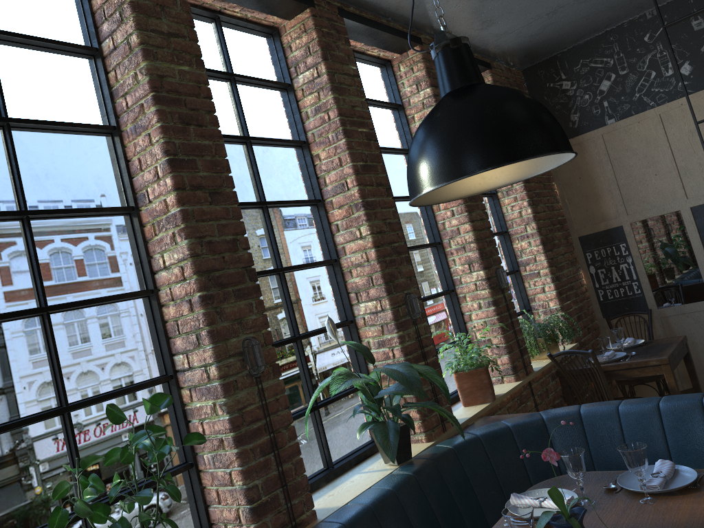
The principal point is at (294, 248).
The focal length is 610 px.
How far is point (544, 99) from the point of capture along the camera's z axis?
565 centimetres

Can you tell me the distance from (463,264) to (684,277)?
2.26m

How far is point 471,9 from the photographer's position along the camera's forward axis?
13.7ft

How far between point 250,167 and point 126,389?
1.31 metres

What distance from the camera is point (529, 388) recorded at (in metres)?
4.08

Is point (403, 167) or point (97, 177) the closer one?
point (97, 177)

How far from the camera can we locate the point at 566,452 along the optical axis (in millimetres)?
2322

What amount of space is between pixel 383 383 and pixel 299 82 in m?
1.72

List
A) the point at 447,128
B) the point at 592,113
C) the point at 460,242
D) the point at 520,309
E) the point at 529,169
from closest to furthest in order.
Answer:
1. the point at 447,128
2. the point at 529,169
3. the point at 460,242
4. the point at 520,309
5. the point at 592,113

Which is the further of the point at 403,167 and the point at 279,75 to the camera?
the point at 403,167

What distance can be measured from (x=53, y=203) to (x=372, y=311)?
67.1 inches

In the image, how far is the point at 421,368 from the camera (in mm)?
2927

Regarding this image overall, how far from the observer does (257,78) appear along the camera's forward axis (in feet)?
10.6

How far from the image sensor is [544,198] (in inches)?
210

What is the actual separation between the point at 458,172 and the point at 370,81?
8.57 feet

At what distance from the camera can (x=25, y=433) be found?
1.94 m

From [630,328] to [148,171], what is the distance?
15.5ft

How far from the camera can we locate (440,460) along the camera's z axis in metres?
2.78

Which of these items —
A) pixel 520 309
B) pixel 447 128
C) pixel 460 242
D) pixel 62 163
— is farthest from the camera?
pixel 520 309

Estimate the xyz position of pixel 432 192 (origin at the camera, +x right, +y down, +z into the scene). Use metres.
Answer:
(0.49, -0.20, 2.15)

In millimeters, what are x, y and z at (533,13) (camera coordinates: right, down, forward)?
(1775, -1746, 4502)

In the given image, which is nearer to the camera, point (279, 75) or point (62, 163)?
point (62, 163)

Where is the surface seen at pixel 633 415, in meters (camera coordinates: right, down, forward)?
(1.55, 0.76, 2.77)
